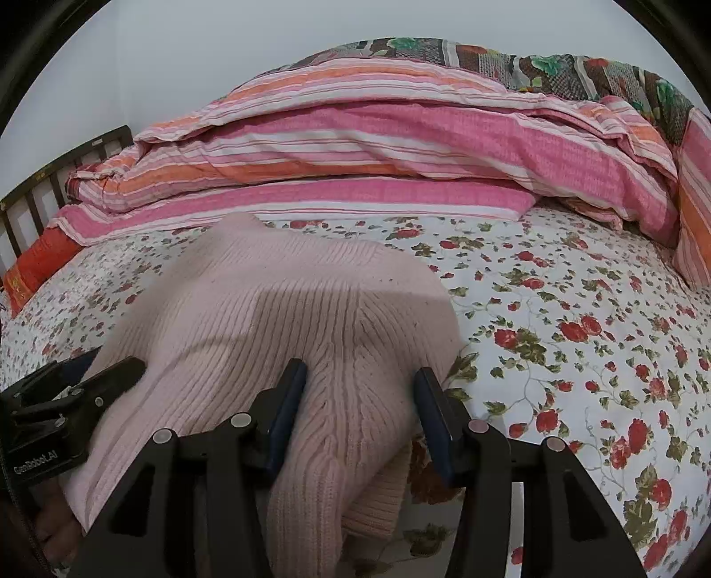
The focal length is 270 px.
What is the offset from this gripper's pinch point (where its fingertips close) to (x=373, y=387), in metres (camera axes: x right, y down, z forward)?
(0.004, -0.003, -0.027)

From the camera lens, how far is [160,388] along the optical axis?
0.326 feet

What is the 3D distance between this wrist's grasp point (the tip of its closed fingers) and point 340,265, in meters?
0.072

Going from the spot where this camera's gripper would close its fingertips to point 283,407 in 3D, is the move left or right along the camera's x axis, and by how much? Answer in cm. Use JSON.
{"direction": "left", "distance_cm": 2.7}

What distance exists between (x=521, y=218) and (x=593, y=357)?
227 millimetres

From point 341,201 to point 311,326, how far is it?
24.3 centimetres

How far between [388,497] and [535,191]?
0.394m

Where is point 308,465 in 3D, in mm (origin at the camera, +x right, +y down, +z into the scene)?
(-16, 51, 74)

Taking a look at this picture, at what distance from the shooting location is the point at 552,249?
22.8 cm

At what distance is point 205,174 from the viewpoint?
1.280 feet

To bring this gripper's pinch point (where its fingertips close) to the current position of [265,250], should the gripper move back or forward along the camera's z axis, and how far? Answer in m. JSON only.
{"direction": "forward", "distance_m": 0.065}

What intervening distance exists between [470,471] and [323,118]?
15.77 inches

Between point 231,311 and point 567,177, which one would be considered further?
point 567,177

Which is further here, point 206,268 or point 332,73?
point 332,73

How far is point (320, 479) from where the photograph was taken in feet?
0.233

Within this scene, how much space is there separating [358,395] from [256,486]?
5.0 cm

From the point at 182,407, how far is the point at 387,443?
0.086 m

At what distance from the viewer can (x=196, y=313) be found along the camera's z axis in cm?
13.3

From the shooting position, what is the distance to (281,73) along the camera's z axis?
1.109 feet

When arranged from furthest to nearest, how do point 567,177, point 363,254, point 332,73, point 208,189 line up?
point 208,189 → point 332,73 → point 567,177 → point 363,254

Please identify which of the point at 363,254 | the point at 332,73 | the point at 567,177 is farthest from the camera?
the point at 332,73

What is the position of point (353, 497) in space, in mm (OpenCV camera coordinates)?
(-2, 64, 74)

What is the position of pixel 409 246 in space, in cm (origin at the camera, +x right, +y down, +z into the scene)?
(4.5, -5.3, 25.0)

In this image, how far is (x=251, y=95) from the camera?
0.320 m

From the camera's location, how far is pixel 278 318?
0.129m

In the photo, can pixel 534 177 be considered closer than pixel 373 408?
No

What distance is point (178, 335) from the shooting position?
12.3cm
